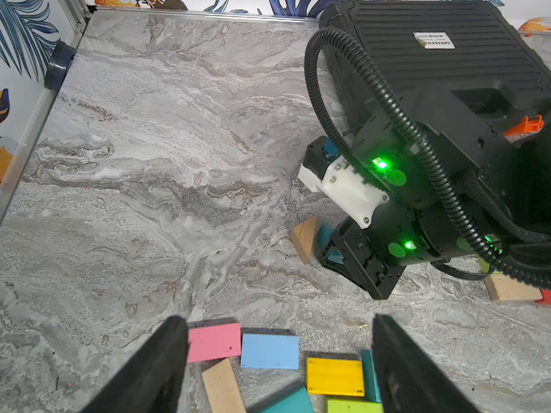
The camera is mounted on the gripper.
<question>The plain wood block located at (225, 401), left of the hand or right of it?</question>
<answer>left</answer>
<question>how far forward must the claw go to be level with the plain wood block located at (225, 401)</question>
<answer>roughly 0.090 m</answer>
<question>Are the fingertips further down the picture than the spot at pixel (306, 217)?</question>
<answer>yes</answer>
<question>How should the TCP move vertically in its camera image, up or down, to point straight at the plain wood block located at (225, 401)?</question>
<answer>down</answer>
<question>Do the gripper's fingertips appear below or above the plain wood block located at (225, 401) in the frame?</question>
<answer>above</answer>
